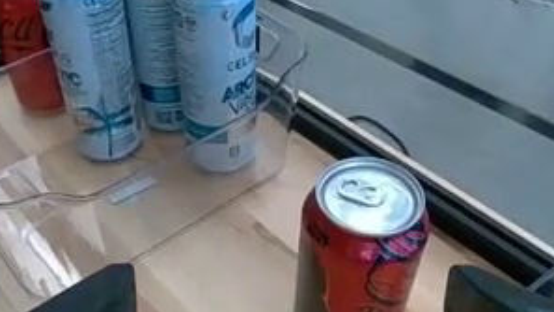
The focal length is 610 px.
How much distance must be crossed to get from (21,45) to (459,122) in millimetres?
1621

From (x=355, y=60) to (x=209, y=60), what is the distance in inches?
71.51

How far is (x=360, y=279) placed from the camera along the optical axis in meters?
0.30

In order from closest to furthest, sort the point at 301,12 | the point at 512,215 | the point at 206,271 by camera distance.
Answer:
the point at 206,271
the point at 512,215
the point at 301,12

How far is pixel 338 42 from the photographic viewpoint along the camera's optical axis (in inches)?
89.28

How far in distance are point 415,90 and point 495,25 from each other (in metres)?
0.57

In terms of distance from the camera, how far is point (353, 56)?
2.19 meters

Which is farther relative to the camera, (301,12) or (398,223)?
(301,12)

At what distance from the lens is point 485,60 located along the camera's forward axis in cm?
218.9

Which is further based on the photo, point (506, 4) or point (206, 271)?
point (506, 4)

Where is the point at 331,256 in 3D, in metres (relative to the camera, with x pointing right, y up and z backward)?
(0.027, -0.050, -0.304)

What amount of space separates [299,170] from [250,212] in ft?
0.20

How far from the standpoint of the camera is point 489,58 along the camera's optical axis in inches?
86.59

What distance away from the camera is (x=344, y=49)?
223.5 centimetres

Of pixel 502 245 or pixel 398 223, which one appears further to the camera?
pixel 502 245

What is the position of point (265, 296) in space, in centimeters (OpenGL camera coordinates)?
(-0.8, -9.4, -40.5)

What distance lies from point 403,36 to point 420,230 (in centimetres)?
209.5

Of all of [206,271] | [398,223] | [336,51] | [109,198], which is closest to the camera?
[398,223]

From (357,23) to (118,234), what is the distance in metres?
2.06

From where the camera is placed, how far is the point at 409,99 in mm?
2011

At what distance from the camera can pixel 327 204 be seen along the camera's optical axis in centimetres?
30.5

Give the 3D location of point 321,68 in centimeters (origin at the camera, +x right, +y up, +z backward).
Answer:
(15.1, 30.1, -213.7)

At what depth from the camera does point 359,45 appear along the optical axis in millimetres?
2258
